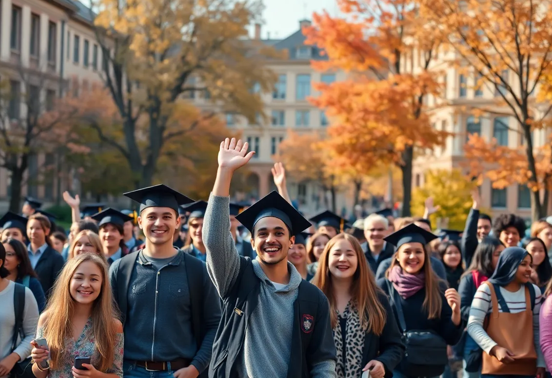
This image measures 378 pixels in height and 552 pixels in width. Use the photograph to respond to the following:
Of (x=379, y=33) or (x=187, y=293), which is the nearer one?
(x=187, y=293)

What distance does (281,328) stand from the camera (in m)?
4.28

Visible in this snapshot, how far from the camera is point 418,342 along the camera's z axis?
621 centimetres

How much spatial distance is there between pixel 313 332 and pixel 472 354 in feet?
10.2

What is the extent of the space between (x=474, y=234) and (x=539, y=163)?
9.62 m

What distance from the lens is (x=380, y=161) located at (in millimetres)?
26758

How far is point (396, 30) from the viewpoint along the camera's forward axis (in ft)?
76.8

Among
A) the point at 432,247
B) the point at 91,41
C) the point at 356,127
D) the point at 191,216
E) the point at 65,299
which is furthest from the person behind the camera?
the point at 91,41

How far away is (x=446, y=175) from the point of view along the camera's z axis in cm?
3446

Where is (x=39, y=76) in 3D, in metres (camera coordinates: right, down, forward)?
(-10.52, -5.00, 35.65)

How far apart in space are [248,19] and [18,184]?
39.9ft

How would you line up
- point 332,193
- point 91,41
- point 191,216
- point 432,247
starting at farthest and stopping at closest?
point 332,193
point 91,41
point 432,247
point 191,216

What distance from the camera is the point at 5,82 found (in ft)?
106

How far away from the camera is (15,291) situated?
19.5 ft

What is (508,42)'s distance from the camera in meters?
16.6

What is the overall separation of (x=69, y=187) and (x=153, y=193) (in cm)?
4183

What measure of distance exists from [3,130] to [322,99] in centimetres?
1621

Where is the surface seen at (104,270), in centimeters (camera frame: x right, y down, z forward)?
(-111, 53, 521)

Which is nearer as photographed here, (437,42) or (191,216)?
(191,216)

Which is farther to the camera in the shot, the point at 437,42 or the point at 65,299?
the point at 437,42

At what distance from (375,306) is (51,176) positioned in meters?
34.6

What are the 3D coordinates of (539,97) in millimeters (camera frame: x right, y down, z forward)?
(5731, -1983, 17493)

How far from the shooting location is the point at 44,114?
35287 millimetres
